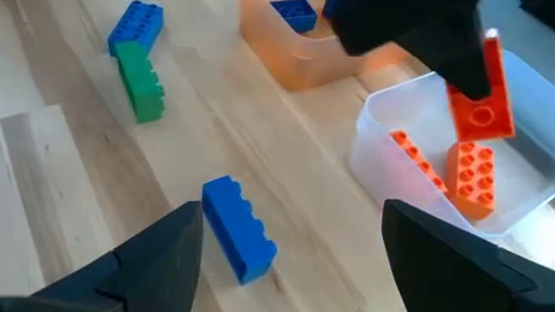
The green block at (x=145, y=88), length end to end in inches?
2.8 inches

